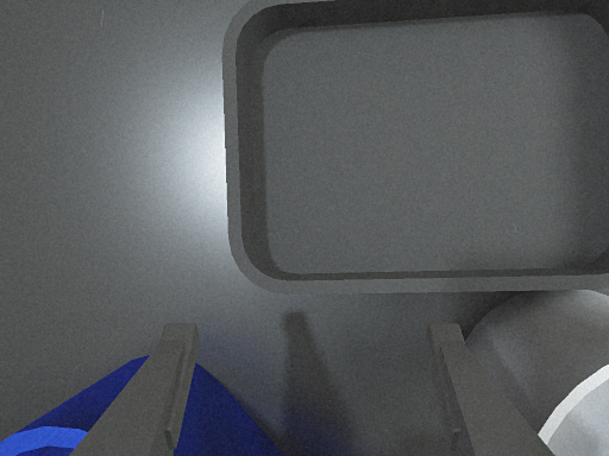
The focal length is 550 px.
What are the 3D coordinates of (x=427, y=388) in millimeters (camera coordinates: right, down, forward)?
(54, 70, 242)

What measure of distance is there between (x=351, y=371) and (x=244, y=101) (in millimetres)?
126

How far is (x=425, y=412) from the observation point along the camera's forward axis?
0.795ft

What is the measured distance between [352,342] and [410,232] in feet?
0.181

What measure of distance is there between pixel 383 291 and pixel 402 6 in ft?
0.372

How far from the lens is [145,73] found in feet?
0.827

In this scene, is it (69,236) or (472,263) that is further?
(69,236)

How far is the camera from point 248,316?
0.250 metres

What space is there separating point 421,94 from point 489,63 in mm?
31

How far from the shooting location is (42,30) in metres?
0.257

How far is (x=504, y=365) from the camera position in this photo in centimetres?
18.4

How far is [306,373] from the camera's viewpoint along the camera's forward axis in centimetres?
24.7

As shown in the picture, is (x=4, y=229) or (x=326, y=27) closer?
(x=326, y=27)

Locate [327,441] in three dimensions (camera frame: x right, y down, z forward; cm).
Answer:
(1.0, 9.5, 24.7)

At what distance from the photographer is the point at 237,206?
218 mm

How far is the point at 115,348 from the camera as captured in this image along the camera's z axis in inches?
10.09

